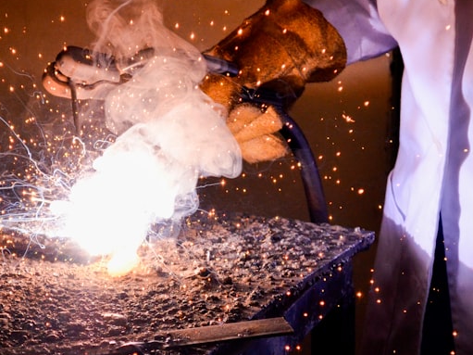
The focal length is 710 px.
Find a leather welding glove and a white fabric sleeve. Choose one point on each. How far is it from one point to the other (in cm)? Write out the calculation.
Leather welding glove: pixel (272, 69), depth ~ 87.2 cm
White fabric sleeve: pixel (353, 8), depth ~ 95.1 cm
Offset in the image plane ~ 15.7 cm
Depth offset = 95.1 - 87.2 = 7.9 cm
Straight-line distance = sqrt(offset in the image plane**2 + depth offset**2) = sqrt(15.7**2 + 7.9**2) = 17.6 cm
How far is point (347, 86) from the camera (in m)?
1.15
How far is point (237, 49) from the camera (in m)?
0.89
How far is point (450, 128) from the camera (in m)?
0.82
